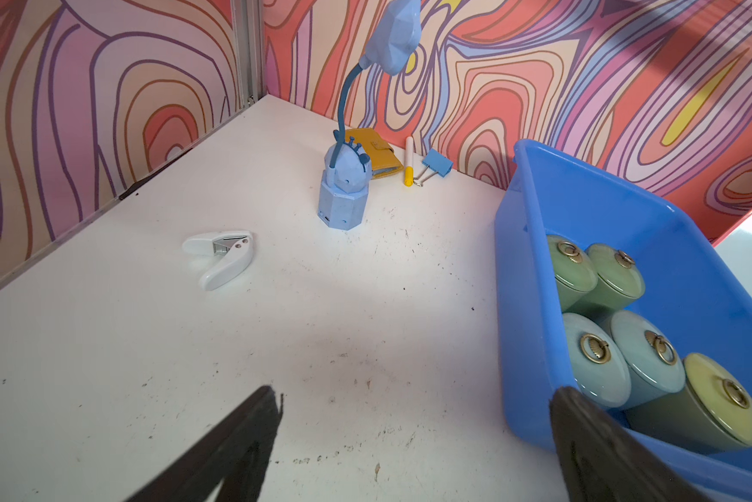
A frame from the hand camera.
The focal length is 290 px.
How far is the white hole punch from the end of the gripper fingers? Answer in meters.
0.258
